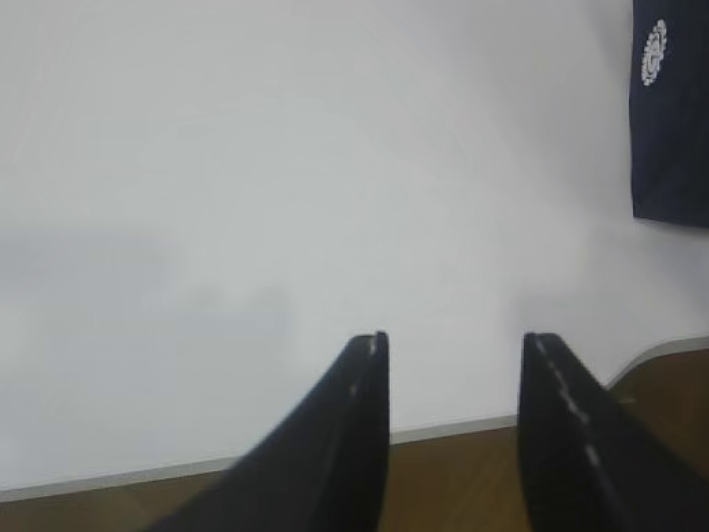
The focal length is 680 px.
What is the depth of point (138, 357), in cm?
35.4
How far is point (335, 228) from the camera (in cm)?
39.7
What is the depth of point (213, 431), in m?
0.33
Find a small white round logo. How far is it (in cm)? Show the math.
Location: (655, 50)
Opposite edges: (647, 86), (659, 20)
Apparent span = sqrt((659 - 647)^2 + (86 - 20)^2) = 67 px
Physical span ≈ 3.7 cm
Depth = focal length * physical span / apparent span = 680 * 3.7 / 67 = 37.6 cm
